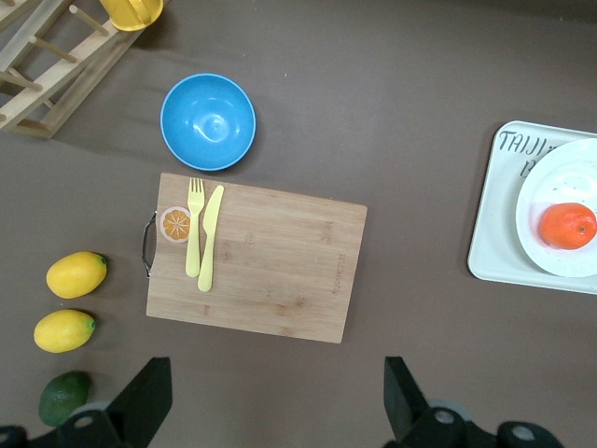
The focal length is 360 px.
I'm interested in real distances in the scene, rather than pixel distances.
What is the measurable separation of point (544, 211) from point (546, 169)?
0.070m

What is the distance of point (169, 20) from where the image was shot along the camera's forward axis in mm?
546

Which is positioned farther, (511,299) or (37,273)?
(511,299)

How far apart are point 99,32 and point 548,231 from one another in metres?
0.738

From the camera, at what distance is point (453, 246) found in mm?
615

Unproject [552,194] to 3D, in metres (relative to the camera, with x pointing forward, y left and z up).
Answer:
(0.606, -0.425, 0.057)

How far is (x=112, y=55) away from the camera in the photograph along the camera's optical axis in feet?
1.759

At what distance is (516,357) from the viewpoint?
0.647 meters

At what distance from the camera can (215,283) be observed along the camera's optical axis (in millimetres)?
593

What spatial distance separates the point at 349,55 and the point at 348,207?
0.238 m

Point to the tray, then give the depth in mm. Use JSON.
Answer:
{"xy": [492, 238], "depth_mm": 612}

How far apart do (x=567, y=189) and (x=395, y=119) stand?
0.320m

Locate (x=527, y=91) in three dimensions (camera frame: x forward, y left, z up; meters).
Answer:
(0.583, -0.368, 0.221)

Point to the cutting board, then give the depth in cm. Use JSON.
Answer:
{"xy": [270, 266], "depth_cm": 59.3}

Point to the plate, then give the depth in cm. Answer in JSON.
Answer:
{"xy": [534, 190], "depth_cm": 60.4}

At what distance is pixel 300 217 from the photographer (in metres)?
0.583

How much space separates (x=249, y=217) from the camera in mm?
579

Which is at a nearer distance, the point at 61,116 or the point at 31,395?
the point at 61,116

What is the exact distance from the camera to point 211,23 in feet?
1.803

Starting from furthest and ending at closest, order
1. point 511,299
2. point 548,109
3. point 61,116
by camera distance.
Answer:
point 511,299
point 548,109
point 61,116
